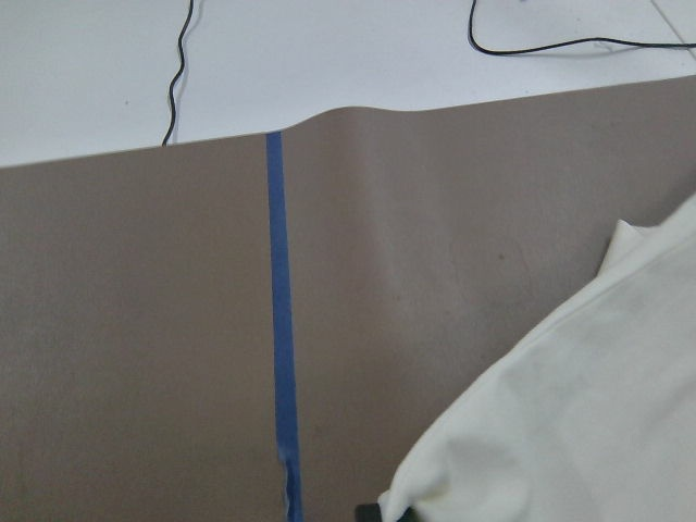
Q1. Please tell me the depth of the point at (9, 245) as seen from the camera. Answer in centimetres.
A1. roughly 30.5 centimetres

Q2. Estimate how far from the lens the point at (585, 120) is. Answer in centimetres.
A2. roughly 32.4 centimetres

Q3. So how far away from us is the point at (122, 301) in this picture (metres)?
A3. roughly 0.279 metres

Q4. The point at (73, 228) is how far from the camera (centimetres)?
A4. roughly 30.8 centimetres

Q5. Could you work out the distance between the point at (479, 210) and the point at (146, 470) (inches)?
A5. roughly 8.6 inches

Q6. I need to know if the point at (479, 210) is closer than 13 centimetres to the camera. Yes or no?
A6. no

